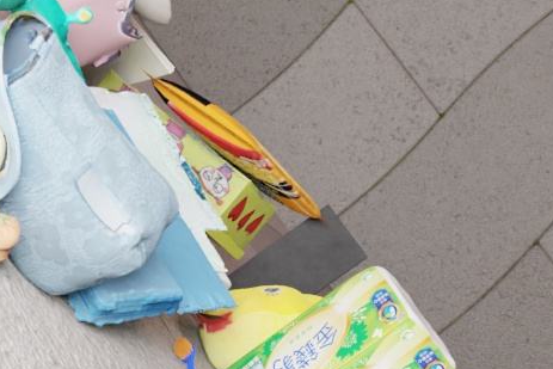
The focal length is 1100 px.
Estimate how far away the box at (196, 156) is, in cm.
119.9
